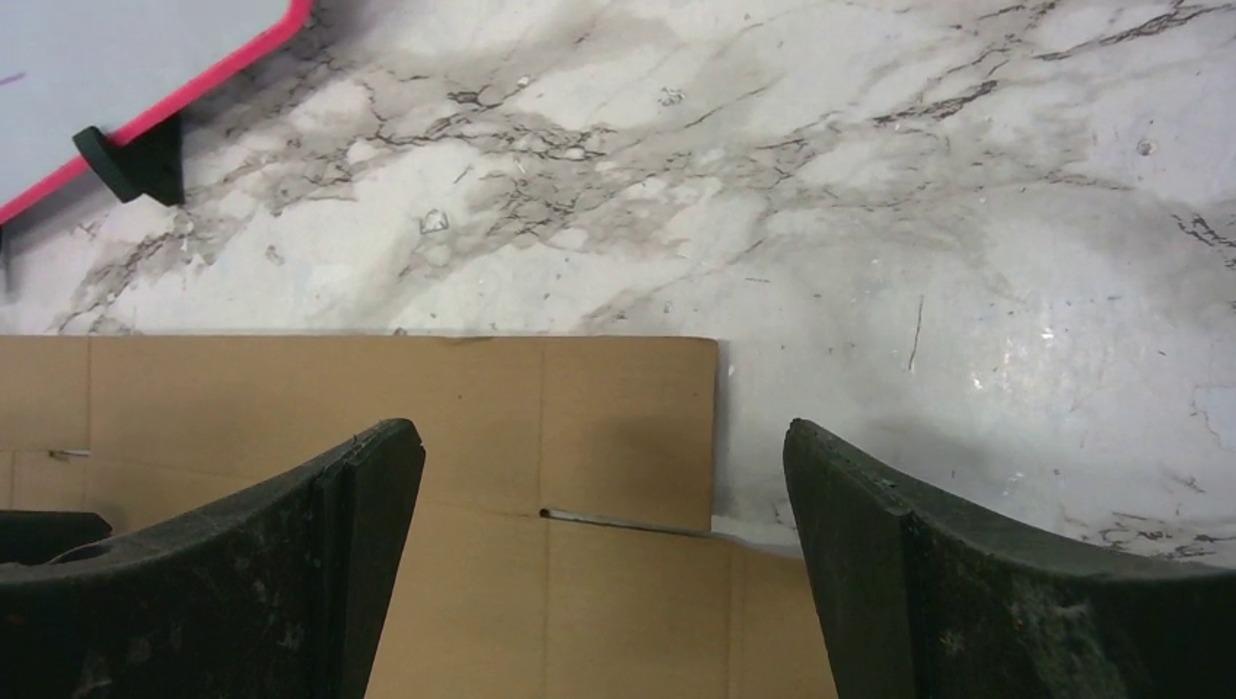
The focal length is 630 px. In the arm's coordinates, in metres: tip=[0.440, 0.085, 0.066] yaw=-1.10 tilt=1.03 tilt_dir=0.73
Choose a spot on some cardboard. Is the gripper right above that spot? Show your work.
Cardboard: at (551, 607)
Going straight down, the gripper lands at: (668, 430)
Error right in the picture: about -0.043 m
Error up in the picture: about -0.058 m
Picture right, in the arm's axes = (cos(yaw), sin(yaw)) = (cos(-1.10), sin(-1.10)) = (0.454, -0.891)
Picture up, in the arm's axes = (-sin(yaw), cos(yaw)) = (0.891, 0.454)
Move = error right * picture right + error up * picture up = -0.043 * (0.454, -0.891) + (-0.058) * (0.891, 0.454) = (-0.071, 0.012) m
Goal = tip + move = (0.440, 0.085) + (-0.071, 0.012) = (0.369, 0.097) m
Distance to move = sqrt((-0.071)^2 + 0.012^2) = 0.072 m
Lined up (within 0.02 m)? 0.072 >= 0.02, so no
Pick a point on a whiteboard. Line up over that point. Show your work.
Whiteboard: at (110, 61)
Going straight down, the gripper lands at: (668, 430)
Error right in the picture: about -0.209 m
Error up in the picture: about 0.145 m
Picture right, in the arm's axes = (cos(yaw), sin(yaw)) = (cos(-1.10), sin(-1.10)) = (0.454, -0.891)
Picture up, in the arm's axes = (-sin(yaw), cos(yaw)) = (0.891, 0.454)
Move = error right * picture right + error up * picture up = -0.209 * (0.454, -0.891) + 0.145 * (0.891, 0.454) = (0.034, 0.252) m
Goal = tip + move = (0.440, 0.085) + (0.034, 0.252) = (0.474, 0.337) m
Distance to move = sqrt(0.034^2 + 0.252^2) = 0.254 m
Lined up before moving (within 0.02 m)? 0.254 >= 0.02, so no
